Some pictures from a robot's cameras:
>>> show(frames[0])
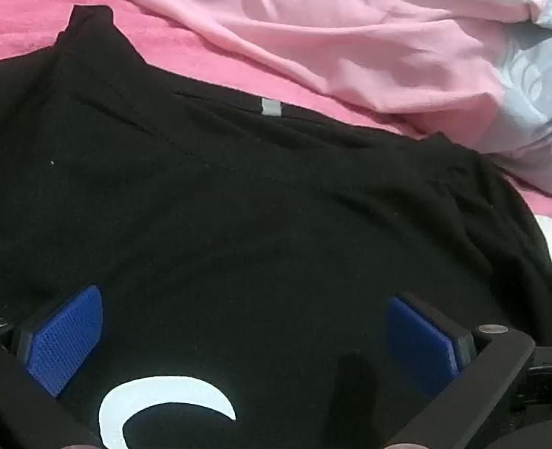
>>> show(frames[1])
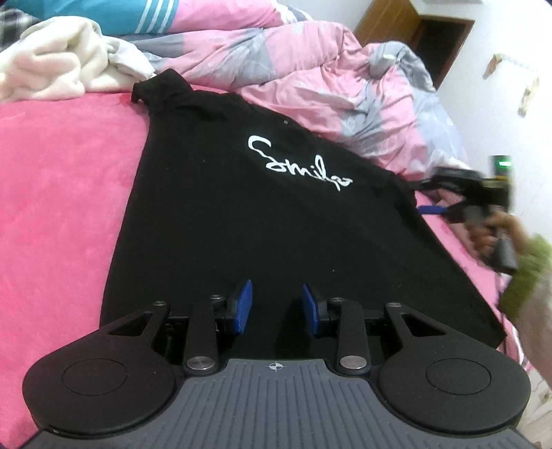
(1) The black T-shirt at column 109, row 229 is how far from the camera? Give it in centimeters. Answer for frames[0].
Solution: 16.0
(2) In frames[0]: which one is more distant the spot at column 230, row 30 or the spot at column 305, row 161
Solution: spot at column 230, row 30
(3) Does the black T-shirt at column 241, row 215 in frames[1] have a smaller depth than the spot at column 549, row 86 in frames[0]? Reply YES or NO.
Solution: YES
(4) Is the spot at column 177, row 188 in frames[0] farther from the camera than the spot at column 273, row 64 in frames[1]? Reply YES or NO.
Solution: NO
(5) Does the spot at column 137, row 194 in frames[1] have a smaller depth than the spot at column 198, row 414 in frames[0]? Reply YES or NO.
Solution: NO
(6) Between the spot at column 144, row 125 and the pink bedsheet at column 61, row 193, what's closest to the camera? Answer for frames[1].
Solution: pink bedsheet at column 61, row 193
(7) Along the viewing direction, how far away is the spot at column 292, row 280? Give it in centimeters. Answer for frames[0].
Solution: 17.5
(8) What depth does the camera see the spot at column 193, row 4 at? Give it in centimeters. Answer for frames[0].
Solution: 31.5
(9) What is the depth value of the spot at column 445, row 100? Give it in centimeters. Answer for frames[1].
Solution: 156.0
